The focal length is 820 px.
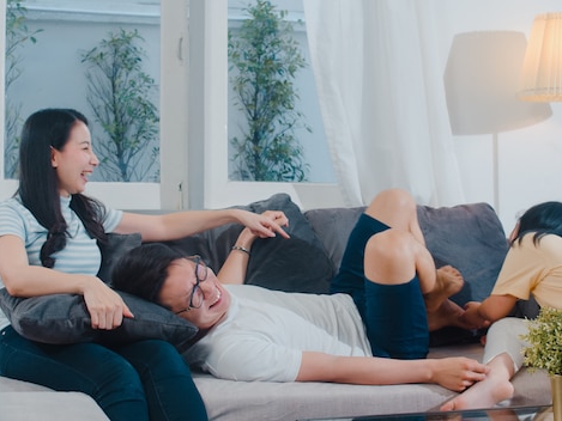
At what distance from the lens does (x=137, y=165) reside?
3090 millimetres

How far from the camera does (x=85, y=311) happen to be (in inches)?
68.1

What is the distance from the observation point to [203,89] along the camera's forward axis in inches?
119

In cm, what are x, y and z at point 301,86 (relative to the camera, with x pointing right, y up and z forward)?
(8, 48, 319)

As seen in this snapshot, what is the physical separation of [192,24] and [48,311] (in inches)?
63.5

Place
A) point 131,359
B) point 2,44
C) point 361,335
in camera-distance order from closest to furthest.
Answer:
point 131,359 → point 361,335 → point 2,44

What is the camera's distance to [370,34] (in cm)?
299

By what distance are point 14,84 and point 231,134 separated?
31.5 inches

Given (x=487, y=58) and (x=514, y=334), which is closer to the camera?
(x=514, y=334)

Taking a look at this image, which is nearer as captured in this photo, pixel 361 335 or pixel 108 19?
pixel 361 335

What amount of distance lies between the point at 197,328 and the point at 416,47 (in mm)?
1583

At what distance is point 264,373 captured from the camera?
181 cm

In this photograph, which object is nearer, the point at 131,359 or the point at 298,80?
the point at 131,359

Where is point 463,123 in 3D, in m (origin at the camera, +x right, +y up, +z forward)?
(0.71, 0.34, 3.18)

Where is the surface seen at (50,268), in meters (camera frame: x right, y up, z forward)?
(-0.55, -0.14, 2.00)

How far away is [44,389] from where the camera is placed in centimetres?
169

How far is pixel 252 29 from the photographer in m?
3.14

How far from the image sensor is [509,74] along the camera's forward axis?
10.3ft

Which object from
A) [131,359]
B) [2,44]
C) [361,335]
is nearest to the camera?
[131,359]

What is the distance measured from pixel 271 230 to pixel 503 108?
132 centimetres

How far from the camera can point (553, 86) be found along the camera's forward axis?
2809mm

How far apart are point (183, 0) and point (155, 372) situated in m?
1.76

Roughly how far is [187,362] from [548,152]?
197 cm
